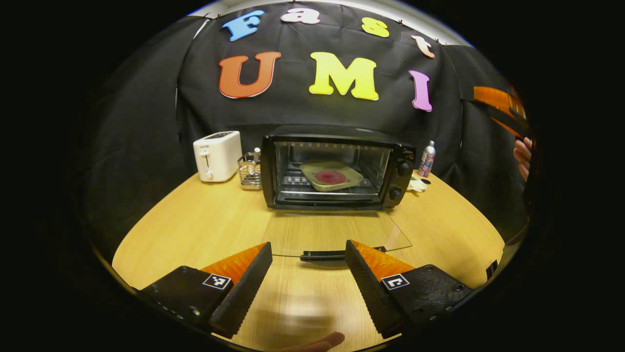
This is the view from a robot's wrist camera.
Prompt: In this picture, how far from the camera is the wooden table @ (195, 230)?
Response: approx. 25.6 cm

Prompt: Along the viewing direction, how far away is the black box-shaped electric oven @ (337, 168)?
Response: approx. 42.8 cm

Prompt: How far is point (324, 108) from where the picture was taken?
Response: approx. 64.2 cm

Prompt: Which of these two is further from the camera: point (196, 181), point (184, 164)?
Response: point (184, 164)

Prompt: What's the straight distance from the wooden table @ (195, 230) over to the black box-shaped electric oven @ (337, 168)?
Response: approx. 40.5 cm

Prompt: Please determine how far apart point (196, 181) and point (239, 200) are.
Response: approx. 23.0 cm

Prompt: Estimate the distance that separates point (324, 108) and point (184, 164).
Response: approx. 78.3 cm

